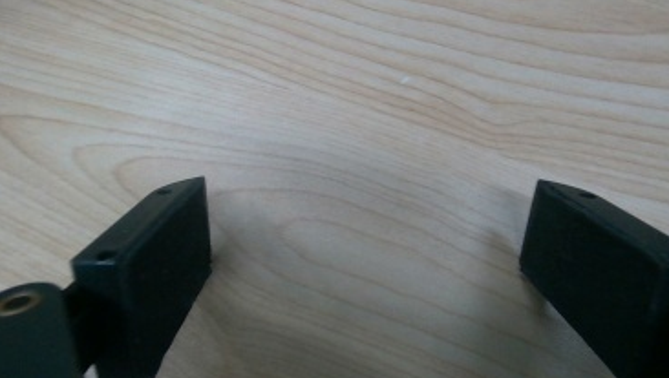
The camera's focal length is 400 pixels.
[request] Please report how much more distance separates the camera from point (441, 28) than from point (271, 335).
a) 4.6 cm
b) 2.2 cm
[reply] a
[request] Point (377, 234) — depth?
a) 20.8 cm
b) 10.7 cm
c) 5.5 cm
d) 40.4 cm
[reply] b
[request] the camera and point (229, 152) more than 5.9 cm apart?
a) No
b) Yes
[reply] b
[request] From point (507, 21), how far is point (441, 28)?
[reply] 2.5 cm
